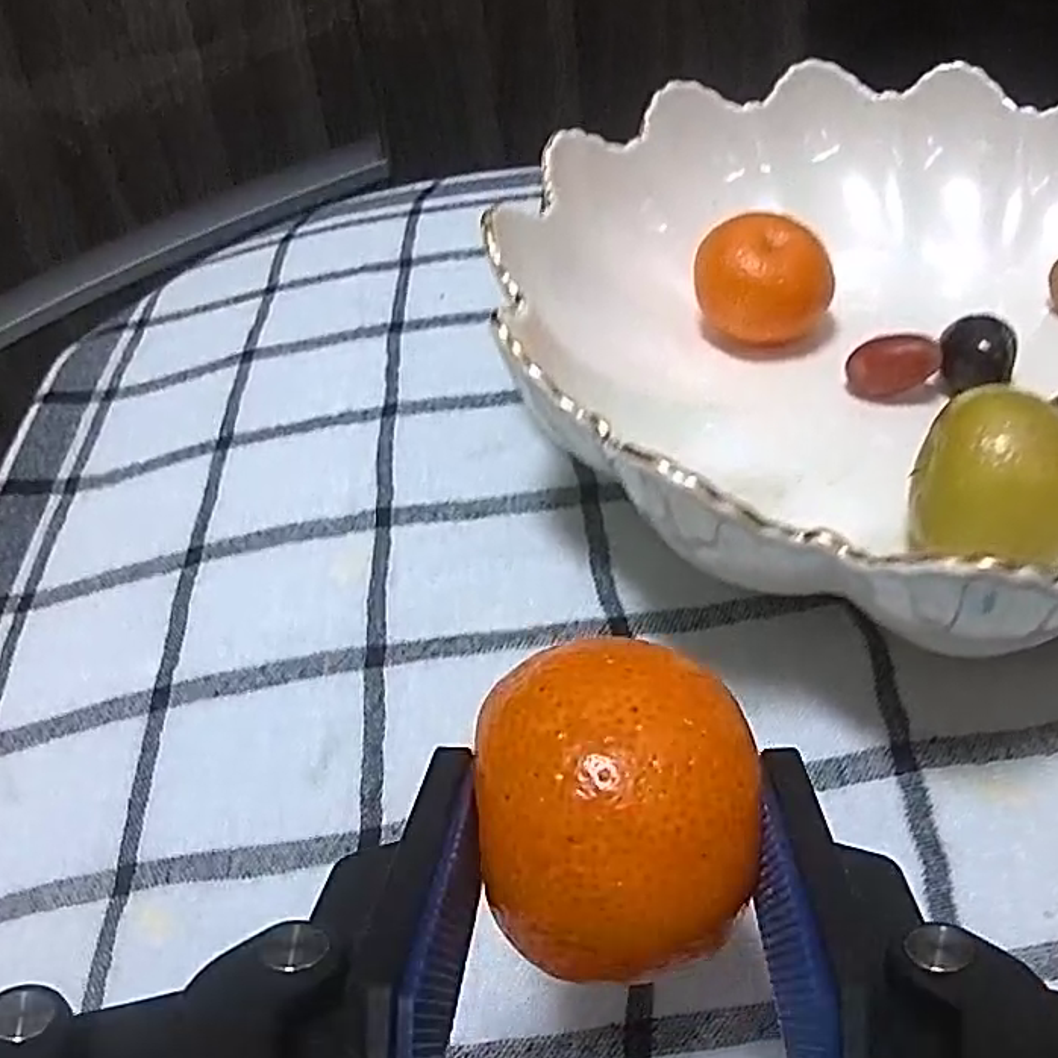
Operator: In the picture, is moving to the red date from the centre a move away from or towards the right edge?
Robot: towards
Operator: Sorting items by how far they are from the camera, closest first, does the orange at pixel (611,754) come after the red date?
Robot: no
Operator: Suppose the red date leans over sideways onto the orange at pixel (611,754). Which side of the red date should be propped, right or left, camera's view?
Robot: left
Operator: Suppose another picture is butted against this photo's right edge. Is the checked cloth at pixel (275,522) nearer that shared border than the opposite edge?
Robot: no
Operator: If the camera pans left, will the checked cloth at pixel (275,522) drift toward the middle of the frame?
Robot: yes
